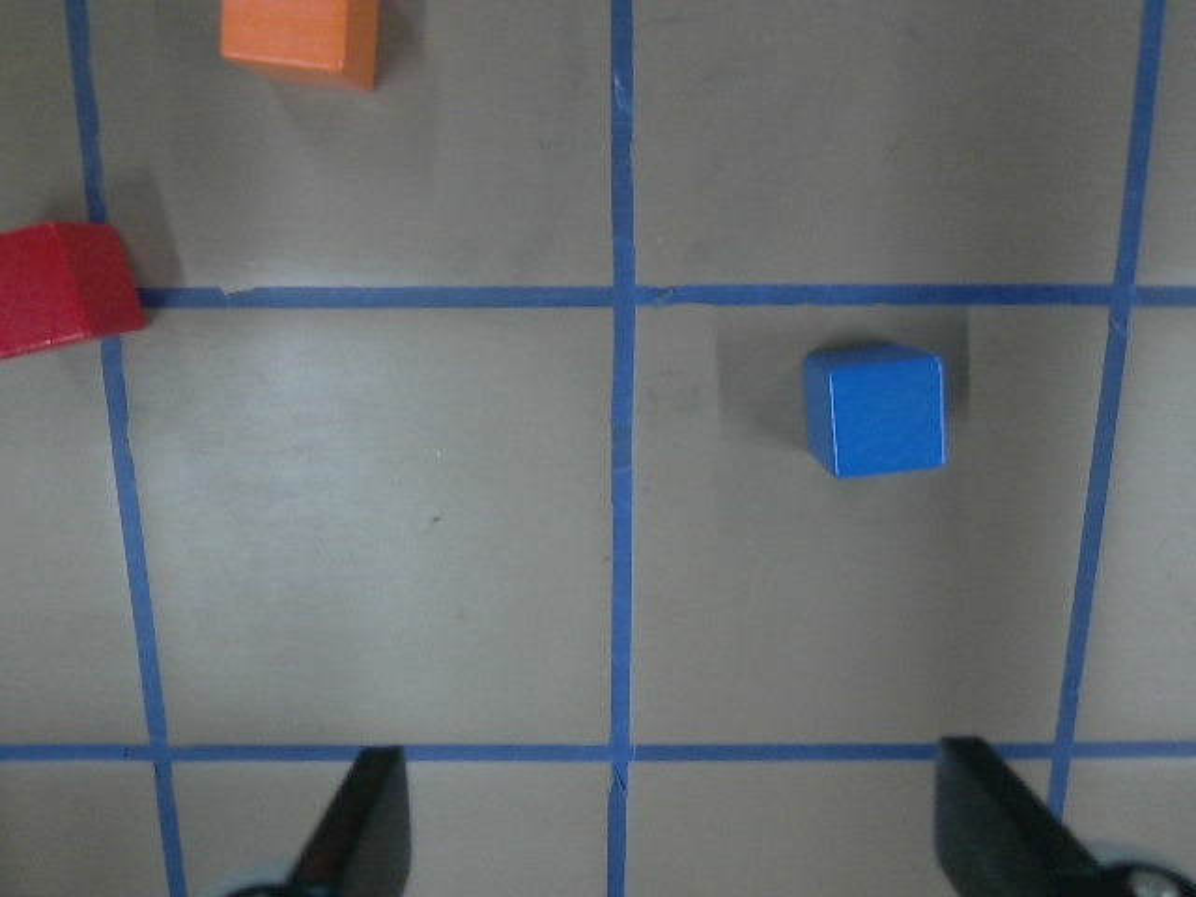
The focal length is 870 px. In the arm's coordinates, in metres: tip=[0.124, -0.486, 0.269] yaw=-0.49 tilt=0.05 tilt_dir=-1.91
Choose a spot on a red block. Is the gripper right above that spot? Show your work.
Red block: pixel (68, 290)
Going straight down, the gripper lands at: (625, 480)
Gap right in the image ~ -0.233 m
Gap up in the image ~ 0.098 m
Image right, in the arm's axes = (cos(yaw), sin(yaw)) = (cos(-0.49), sin(-0.49)) = (0.882, -0.471)
Image up, in the arm's axes = (-sin(yaw), cos(yaw)) = (0.471, 0.882)
Move = gap right * image right + gap up * image up = -0.233 * (0.882, -0.471) + 0.098 * (0.471, 0.882) = (-0.159, 0.196) m
Target = tip + move = (0.124, -0.486) + (-0.159, 0.196) = (-0.035, -0.290) m
Distance to move = sqrt((-0.159)**2 + 0.196**2) = 0.252 m
Lined up (within 0.02 m)? 0.252 >= 0.02, so no
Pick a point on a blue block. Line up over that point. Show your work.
Blue block: pixel (873, 397)
Going straight down, the gripper lands at: (625, 480)
Gap right in the image ~ 0.105 m
Gap up in the image ~ 0.045 m
Image right, in the arm's axes = (cos(yaw), sin(yaw)) = (cos(-0.49), sin(-0.49)) = (0.882, -0.471)
Image up, in the arm's axes = (-sin(yaw), cos(yaw)) = (0.471, 0.882)
Move = gap right * image right + gap up * image up = 0.105 * (0.882, -0.471) + 0.045 * (0.471, 0.882) = (0.114, -0.010) m
Target = tip + move = (0.124, -0.486) + (0.114, -0.010) = (0.238, -0.496) m
Distance to move = sqrt(0.114**2 + (-0.010)**2) = 0.114 m
Lined up to begin with (within 0.02 m)? 0.114 >= 0.02, so no
